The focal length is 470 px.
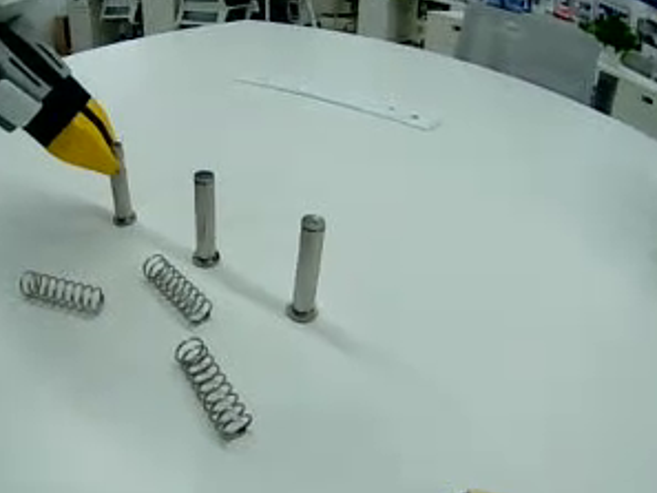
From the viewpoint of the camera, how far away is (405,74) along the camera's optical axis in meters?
0.803

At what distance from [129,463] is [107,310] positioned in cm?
10.0

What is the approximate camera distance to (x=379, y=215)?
1.180 feet

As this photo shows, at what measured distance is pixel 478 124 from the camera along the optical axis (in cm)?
60.4

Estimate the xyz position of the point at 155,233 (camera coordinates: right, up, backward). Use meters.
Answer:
(-0.117, 0.010, -0.303)

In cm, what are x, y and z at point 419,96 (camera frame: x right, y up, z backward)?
(14.6, 22.5, -67.8)

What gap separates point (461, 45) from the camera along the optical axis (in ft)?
4.327

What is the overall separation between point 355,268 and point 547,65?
125.2cm

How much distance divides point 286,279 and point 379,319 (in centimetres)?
6.1

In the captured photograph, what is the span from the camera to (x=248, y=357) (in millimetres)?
225

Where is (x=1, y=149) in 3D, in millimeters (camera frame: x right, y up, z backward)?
(-342, 115, -404)

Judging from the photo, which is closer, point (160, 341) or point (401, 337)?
point (160, 341)

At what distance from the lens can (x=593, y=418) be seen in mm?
220

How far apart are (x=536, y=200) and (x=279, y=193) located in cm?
25.7

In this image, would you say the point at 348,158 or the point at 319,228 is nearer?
the point at 319,228

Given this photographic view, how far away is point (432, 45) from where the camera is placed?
258.9 cm

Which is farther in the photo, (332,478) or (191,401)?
(191,401)

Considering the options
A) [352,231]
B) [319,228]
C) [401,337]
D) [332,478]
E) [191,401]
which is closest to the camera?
[332,478]

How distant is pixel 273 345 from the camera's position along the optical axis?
0.234 m

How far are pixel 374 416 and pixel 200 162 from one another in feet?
0.932

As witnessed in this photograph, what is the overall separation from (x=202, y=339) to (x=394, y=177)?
25.3 cm

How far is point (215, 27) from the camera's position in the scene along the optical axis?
3.650ft

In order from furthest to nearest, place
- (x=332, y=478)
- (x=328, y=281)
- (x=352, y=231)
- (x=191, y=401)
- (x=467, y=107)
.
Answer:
(x=467, y=107), (x=352, y=231), (x=328, y=281), (x=191, y=401), (x=332, y=478)
